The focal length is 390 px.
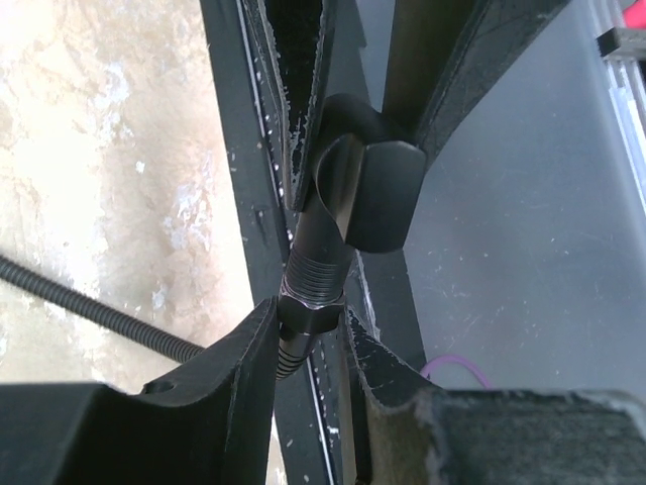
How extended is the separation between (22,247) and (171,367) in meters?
0.137

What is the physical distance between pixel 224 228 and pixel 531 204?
0.351m

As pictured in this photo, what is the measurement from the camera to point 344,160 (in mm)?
84

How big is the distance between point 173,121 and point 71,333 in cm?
18.6

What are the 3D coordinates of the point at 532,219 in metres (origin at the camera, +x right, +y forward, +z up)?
(0.236, 0.456, 0.030)

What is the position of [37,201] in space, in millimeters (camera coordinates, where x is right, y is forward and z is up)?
(-217, 289, 33)

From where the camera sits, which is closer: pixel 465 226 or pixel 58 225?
pixel 58 225

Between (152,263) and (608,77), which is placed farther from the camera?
(608,77)

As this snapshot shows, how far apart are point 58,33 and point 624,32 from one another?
0.684 metres

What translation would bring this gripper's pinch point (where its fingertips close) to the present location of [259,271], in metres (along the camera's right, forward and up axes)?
(-0.052, 0.193, 0.002)

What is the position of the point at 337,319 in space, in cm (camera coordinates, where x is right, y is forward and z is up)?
(0.3, 13.4, -2.5)

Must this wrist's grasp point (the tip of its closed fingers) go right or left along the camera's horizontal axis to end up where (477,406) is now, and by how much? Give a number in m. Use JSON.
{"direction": "right", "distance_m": 0.020}

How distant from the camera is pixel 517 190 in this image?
45.5 centimetres

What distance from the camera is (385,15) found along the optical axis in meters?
0.430

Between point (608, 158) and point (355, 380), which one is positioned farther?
point (608, 158)

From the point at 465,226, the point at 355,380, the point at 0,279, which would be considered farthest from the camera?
the point at 465,226

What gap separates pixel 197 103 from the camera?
346 mm

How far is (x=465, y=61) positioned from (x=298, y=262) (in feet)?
0.236

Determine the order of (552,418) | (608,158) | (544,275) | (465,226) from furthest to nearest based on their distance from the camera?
1. (608,158)
2. (544,275)
3. (465,226)
4. (552,418)

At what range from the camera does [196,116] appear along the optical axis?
1.127 ft

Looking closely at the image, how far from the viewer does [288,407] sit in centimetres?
33.0

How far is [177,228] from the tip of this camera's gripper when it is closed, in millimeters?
212

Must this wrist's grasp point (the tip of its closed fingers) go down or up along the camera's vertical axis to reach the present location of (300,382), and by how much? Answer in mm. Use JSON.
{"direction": "down", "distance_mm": 93}

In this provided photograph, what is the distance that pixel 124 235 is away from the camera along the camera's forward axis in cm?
30.6

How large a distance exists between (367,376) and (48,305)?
0.953ft

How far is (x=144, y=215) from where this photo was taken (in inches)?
12.37

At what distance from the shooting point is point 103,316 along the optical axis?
0.950 ft
